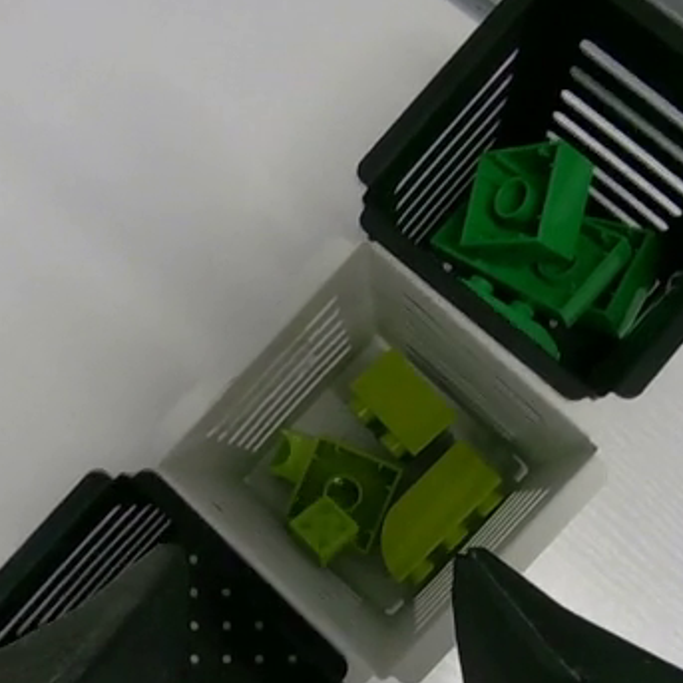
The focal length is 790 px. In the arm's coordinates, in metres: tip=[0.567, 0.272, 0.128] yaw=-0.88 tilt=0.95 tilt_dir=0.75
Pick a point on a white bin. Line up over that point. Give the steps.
White bin: at (369, 309)
Where the gripper would land: (352, 545)
Error right in the image ≈ 0.007 m
Error up in the image ≈ 0.073 m
Image right, in the arm's axes = (cos(yaw), sin(yaw)) = (cos(-0.88), sin(-0.88)) = (0.637, -0.771)
Image up, in the arm's axes = (-sin(yaw), cos(yaw)) = (0.771, 0.637)
Move = error right × image right + error up × image up = 0.007 × (0.637, -0.771) + 0.073 × (0.771, 0.637) = (0.061, 0.041) m
Target = tip + move = (0.567, 0.272) + (0.061, 0.041) = (0.628, 0.313) m
Length of the move = √(0.061² + 0.041²) = 0.073 m
Lined up before moving (within 0.02 m)? 0.073 ≥ 0.02, so no
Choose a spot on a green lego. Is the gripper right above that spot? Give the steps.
Green lego: at (391, 395)
Where the gripper would land: (352, 545)
Error right in the image ≈ 0.014 m
Error up in the image ≈ 0.050 m
Image right, in the arm's axes = (cos(yaw), sin(yaw)) = (cos(-0.88), sin(-0.88)) = (0.637, -0.771)
Image up, in the arm's axes = (-sin(yaw), cos(yaw)) = (0.771, 0.637)
Move = error right × image right + error up × image up = 0.014 × (0.637, -0.771) + 0.050 × (0.771, 0.637) = (0.047, 0.021) m
Target = tip + move = (0.567, 0.272) + (0.047, 0.021) = (0.614, 0.293) m
Length of the move = √(0.047² + 0.021²) = 0.051 m
Lined up (within 0.02 m)? 0.051 ≥ 0.02, so no
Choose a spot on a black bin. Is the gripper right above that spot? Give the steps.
Black bin: at (578, 60)
Where the gripper would land: (352, 545)
Error right in the image ≈ 0.066 m
Error up in the image ≈ 0.133 m
Image right, in the arm's axes = (cos(yaw), sin(yaw)) = (cos(-0.88), sin(-0.88)) = (0.637, -0.771)
Image up, in the arm's axes = (-sin(yaw), cos(yaw)) = (0.771, 0.637)
Move = error right × image right + error up × image up = 0.066 × (0.637, -0.771) + 0.133 × (0.771, 0.637) = (0.145, 0.034) m
Target = tip + move = (0.567, 0.272) + (0.145, 0.034) = (0.712, 0.306) m
Length of the move = √(0.145² + 0.034²) = 0.149 m
Lined up (within 0.02 m)? 0.149 ≥ 0.02, so no
